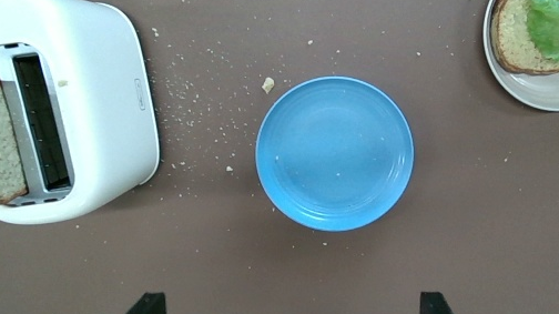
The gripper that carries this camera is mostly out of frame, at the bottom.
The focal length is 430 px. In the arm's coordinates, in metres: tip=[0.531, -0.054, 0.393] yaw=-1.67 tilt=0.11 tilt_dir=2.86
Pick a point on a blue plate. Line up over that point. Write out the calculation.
Blue plate: at (334, 142)
Going straight down, the gripper lands at: (320, 127)
Gap right in the image ≈ 0.018 m
Gap up in the image ≈ -0.019 m
Image right, in the arm's axes = (cos(yaw), sin(yaw)) = (cos(-1.67), sin(-1.67)) = (-0.099, -0.995)
Image up, in the arm's axes = (-sin(yaw), cos(yaw)) = (0.995, -0.099)
Move = gap right * image right + gap up * image up = 0.018 * (-0.099, -0.995) + (-0.019) * (0.995, -0.099) = (-0.021, -0.016) m
New position = tip + move = (0.531, -0.054) + (-0.021, -0.016) = (0.510, -0.070) m
Distance to move = sqrt((-0.021)^2 + (-0.016)^2) = 0.026 m
Lined up before the move (within 0.02 m)? 0.026 >= 0.02, so no
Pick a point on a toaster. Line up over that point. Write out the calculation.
Toaster: at (63, 53)
Going straight down, the gripper lands at: (320, 127)
Gap right in the image ≈ -0.226 m
Gap up in the image ≈ 0.099 m
Image right, in the arm's axes = (cos(yaw), sin(yaw)) = (cos(-1.67), sin(-1.67)) = (-0.099, -0.995)
Image up, in the arm's axes = (-sin(yaw), cos(yaw)) = (0.995, -0.099)
Move = gap right * image right + gap up * image up = -0.226 * (-0.099, -0.995) + 0.099 * (0.995, -0.099) = (0.121, 0.215) m
New position = tip + move = (0.531, -0.054) + (0.121, 0.215) = (0.652, 0.161) m
Distance to move = sqrt(0.121^2 + 0.215^2) = 0.247 m
Lined up before the move (within 0.02 m)? 0.247 >= 0.02, so no
